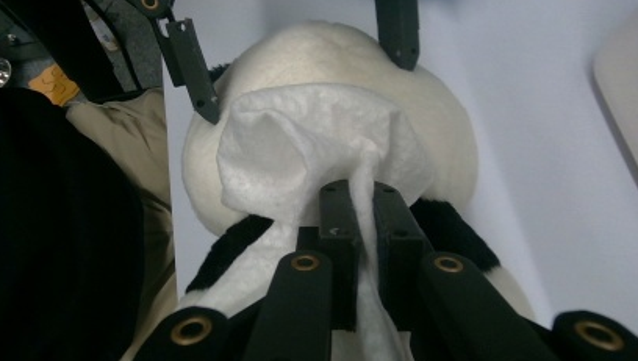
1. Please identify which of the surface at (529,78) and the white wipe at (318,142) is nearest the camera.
The white wipe at (318,142).
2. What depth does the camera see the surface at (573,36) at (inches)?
Approx. 10 in.
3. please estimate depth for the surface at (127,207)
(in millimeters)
Approx. 325 mm.
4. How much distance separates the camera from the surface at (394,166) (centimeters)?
Approx. 12 cm.
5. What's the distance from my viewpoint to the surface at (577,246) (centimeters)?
Approx. 21 cm.
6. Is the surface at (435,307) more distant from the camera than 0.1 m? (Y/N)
N.
